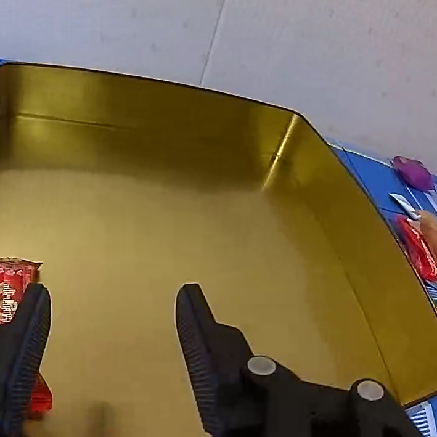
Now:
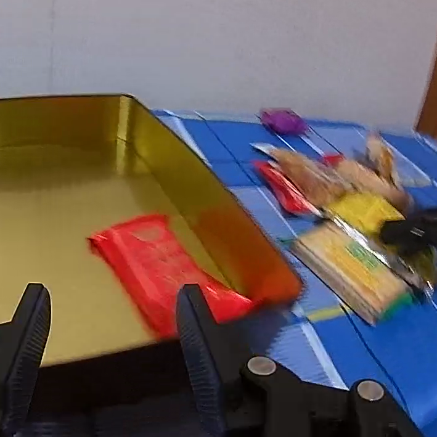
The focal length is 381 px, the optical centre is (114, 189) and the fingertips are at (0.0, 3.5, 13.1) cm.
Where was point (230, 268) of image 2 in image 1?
[383, 329]
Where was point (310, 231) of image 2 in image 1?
out of view
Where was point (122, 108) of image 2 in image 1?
[291, 125]
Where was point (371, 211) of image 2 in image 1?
out of view
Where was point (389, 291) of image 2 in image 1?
out of view
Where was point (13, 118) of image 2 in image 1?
[172, 105]
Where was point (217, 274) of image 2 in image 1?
[368, 332]
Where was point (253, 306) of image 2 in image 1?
[412, 384]
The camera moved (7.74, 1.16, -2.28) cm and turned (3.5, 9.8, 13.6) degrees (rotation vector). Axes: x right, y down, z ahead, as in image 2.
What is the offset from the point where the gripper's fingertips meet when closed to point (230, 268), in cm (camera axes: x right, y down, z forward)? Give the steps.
Same point in image 1: (383, 329)
Lens distortion: too large to triangulate
Estimated depth ≈ 22.5 cm
Right of the camera ≈ 7.2 cm
Down from the camera ≈ 4.9 cm
From the fingertips = (right, down, depth) - fingertips = (7.2, 4.9, 22.5) - (0.0, 3.5, 13.1) = (7.2, 1.4, 9.4) cm
Between the fingers? no
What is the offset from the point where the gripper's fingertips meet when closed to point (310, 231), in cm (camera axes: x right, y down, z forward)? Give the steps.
Same point in image 1: out of view, so can't triangulate
Estimated depth ≈ 25.4 cm
Right of the camera ≈ 14.5 cm
Down from the camera ≈ 3.1 cm
From the fingertips = (right, down, depth) - fingertips = (14.5, 3.1, 25.4) - (0.0, 3.5, 13.1) = (14.5, -0.4, 12.3) cm
Between the fingers? no
